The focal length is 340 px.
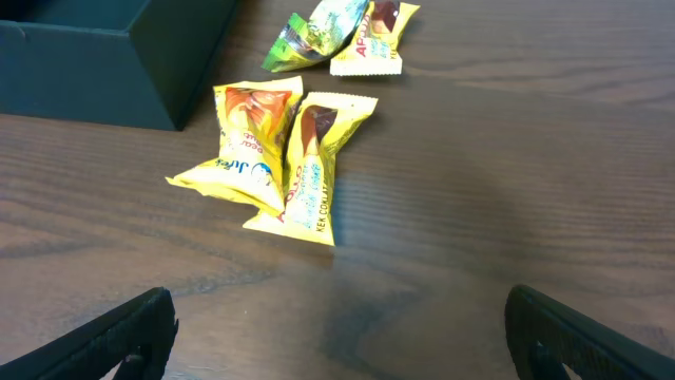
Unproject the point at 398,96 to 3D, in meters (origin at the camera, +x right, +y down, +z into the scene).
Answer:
(0.051, -0.073, 0.271)

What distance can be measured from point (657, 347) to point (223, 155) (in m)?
0.26

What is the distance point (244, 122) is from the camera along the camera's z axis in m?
0.20

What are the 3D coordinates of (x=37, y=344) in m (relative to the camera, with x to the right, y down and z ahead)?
(-0.149, 0.078, 0.170)

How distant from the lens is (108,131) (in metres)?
0.24

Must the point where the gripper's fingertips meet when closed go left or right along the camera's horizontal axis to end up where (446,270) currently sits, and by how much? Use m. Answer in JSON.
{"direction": "right", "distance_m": 0.065}

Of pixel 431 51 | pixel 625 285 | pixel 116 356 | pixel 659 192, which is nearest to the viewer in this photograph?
pixel 116 356

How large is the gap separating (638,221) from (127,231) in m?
0.32

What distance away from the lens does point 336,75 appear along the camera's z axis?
0.28 metres

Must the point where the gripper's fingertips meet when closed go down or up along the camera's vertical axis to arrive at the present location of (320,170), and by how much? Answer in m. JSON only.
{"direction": "up", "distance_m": 0.045}

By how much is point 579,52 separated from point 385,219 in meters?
0.26

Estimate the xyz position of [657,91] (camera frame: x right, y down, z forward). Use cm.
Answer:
(27.3, -8.2, 28.7)

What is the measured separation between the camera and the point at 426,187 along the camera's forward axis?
22.8 centimetres

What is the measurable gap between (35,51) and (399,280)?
0.24 meters

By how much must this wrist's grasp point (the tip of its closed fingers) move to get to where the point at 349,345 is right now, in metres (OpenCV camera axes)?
(0.008, 0.046, 0.081)

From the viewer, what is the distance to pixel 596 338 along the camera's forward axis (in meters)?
0.07

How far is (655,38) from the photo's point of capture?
1.066ft

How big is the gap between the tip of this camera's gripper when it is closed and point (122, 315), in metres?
0.05

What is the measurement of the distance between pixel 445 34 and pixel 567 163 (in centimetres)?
15.9

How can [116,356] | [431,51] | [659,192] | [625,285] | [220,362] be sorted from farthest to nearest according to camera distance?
[431,51], [659,192], [625,285], [220,362], [116,356]

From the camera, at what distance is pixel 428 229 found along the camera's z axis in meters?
0.21

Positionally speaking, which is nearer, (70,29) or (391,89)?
(70,29)

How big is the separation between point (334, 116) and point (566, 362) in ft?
0.59

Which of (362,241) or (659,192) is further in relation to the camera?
(659,192)

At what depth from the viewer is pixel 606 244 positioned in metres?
0.21

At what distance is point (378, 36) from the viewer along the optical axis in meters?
0.27
